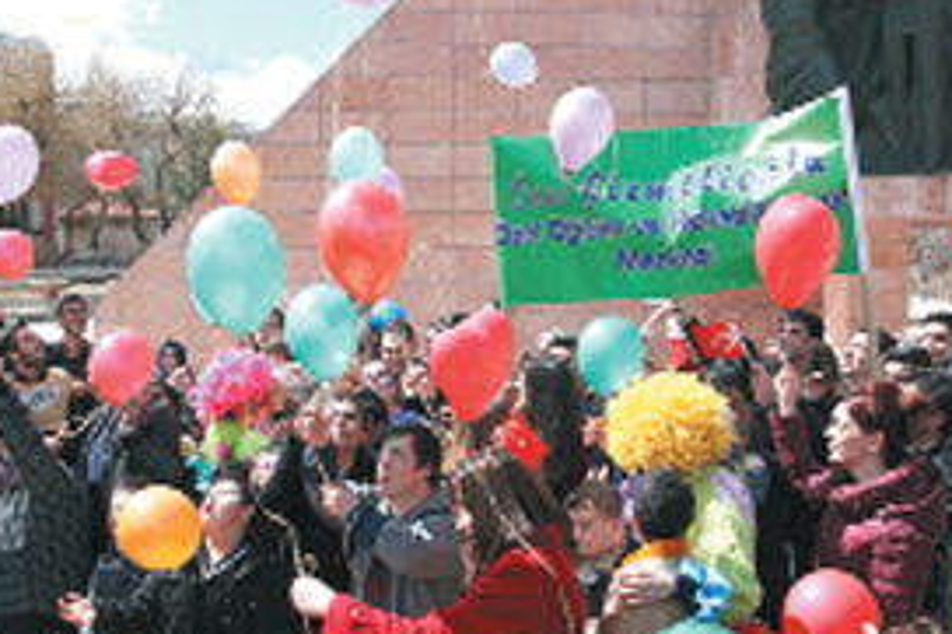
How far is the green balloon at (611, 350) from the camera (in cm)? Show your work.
Endpoints: (610, 315), (610, 396)
Real size ~ 34.2 cm
Apparent size = 396 - 315 = 81 px
Focal length ~ 1510 px
Distance from the camera = focal length * real size / apparent size = 1510 * 34.2 / 81 = 637.6 cm
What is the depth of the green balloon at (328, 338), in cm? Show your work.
Endpoints: (323, 283), (323, 381)
Real size ~ 35.3 cm
Apparent size = 381 - 283 = 98 px
Distance from the camera = focal length * real size / apparent size = 1510 * 35.3 / 98 = 543.9 cm
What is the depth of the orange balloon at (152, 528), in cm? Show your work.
Endpoints: (112, 529), (202, 529)
Real size ~ 25.8 cm
Apparent size = 202 - 112 = 90 px
Distance from the camera = focal length * real size / apparent size = 1510 * 25.8 / 90 = 432.9 cm
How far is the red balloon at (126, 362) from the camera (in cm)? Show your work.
Endpoints: (123, 328), (123, 405)
Real size ~ 30.2 cm
Apparent size = 405 - 328 = 77 px
Distance from the camera = focal length * real size / apparent size = 1510 * 30.2 / 77 = 592.2 cm
